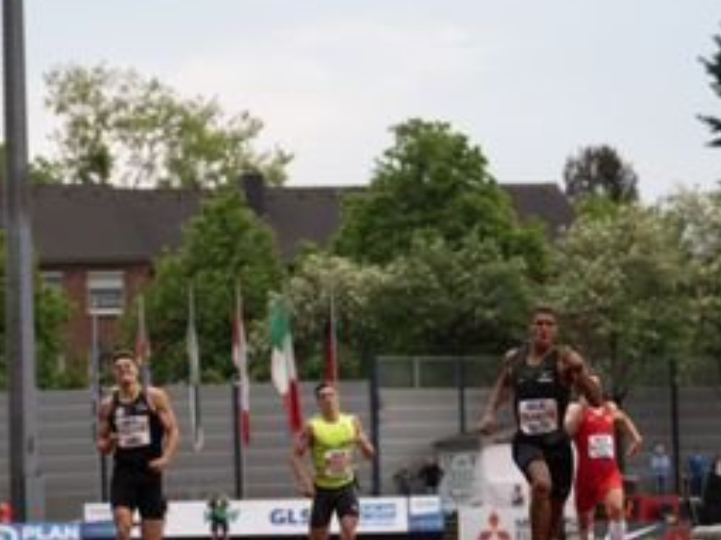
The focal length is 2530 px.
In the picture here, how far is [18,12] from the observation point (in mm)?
54634

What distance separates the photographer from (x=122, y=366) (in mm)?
19606

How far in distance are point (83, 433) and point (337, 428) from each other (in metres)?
48.3

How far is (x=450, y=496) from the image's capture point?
69045 millimetres

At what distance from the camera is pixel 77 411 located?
69.4 metres

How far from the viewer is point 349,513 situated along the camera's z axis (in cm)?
2181

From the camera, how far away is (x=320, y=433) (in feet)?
71.4

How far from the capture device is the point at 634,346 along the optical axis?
3116 inches

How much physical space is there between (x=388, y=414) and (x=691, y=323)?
12171 mm

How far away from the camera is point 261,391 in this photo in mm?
71411

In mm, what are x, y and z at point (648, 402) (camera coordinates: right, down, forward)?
(8497, 3937, 75439)

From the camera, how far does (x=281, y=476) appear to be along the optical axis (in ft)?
229

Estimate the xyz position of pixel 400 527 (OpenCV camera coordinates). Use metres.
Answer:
(0.97, 6.27, 61.65)

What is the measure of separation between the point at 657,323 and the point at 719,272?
9.85 ft

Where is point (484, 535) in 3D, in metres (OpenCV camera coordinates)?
(3.03, 6.47, 61.70)

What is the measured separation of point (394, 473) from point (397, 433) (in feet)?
3.72
